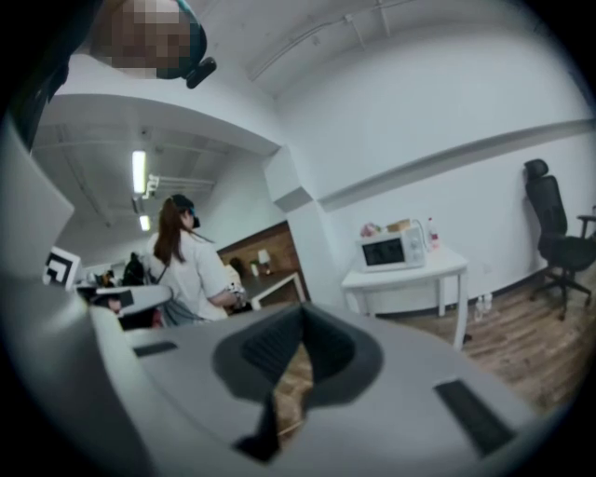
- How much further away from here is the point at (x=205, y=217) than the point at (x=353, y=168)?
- 194 centimeters.
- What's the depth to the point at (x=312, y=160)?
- 135 centimeters.
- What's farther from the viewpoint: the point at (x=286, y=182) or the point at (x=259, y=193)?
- The point at (x=259, y=193).
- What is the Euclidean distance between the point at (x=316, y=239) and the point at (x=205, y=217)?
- 308 centimeters.
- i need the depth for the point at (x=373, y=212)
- 126 centimeters.
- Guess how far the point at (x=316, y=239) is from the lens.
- 145 centimeters.
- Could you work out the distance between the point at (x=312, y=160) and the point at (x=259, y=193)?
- 95 centimeters.
